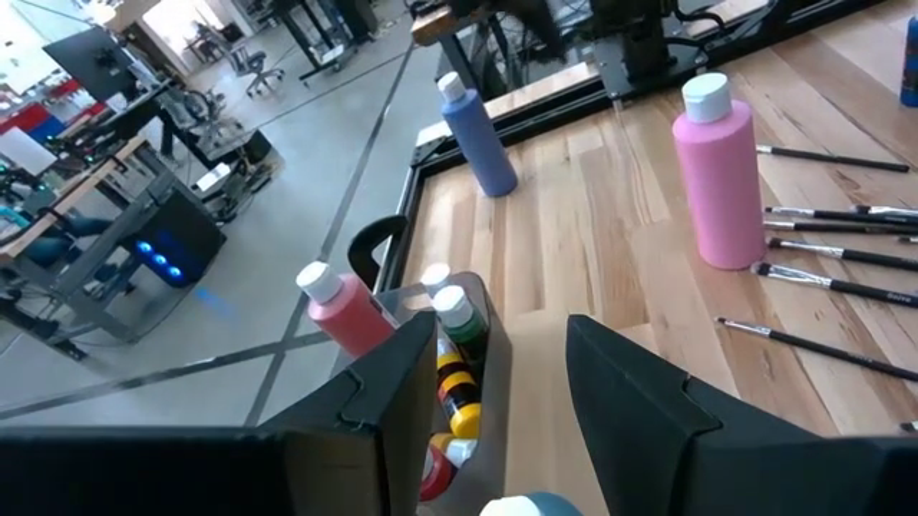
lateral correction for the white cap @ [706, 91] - right
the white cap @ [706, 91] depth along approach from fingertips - 0.224 meters
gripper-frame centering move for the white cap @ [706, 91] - right 0.148 meters, up 0.058 meters
